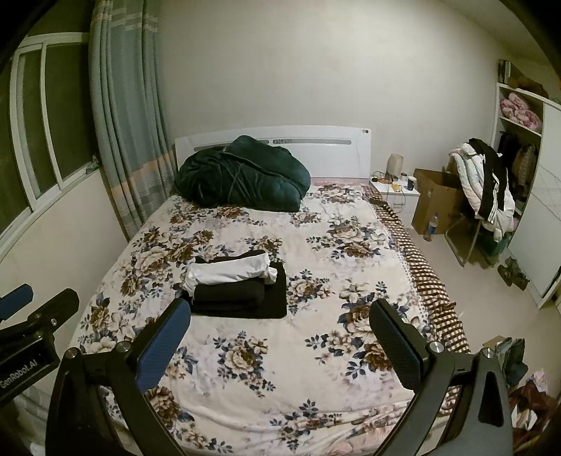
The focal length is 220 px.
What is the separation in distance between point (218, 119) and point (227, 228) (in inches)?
41.77

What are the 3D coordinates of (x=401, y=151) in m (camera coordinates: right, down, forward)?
(1.185, -0.826, 1.640)

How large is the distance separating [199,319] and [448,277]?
184.6cm

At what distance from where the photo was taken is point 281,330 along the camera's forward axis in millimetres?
708

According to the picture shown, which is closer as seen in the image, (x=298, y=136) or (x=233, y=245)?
(x=233, y=245)

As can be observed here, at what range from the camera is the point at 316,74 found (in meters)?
1.353

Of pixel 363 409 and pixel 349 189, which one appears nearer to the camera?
pixel 363 409

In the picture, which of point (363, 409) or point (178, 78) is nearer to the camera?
point (363, 409)

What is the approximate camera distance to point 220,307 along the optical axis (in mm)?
735

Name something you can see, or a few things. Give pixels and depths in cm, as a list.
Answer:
- dark green quilt (242, 179): 131.2 cm
- floral bedspread (281, 351): 64.7 cm
- nightstand (396, 196): 157.2 cm
- white headboard (323, 147): 161.0 cm

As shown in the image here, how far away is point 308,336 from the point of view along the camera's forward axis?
0.681m

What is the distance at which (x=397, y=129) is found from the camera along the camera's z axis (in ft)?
5.022

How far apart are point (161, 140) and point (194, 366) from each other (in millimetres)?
1758

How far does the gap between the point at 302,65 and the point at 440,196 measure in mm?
1630

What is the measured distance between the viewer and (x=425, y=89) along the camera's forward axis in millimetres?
1264

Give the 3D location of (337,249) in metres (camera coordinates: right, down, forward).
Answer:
(0.307, 0.052, 1.020)

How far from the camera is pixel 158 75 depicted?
125.2 cm

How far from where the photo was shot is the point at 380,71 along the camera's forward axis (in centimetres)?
126.2
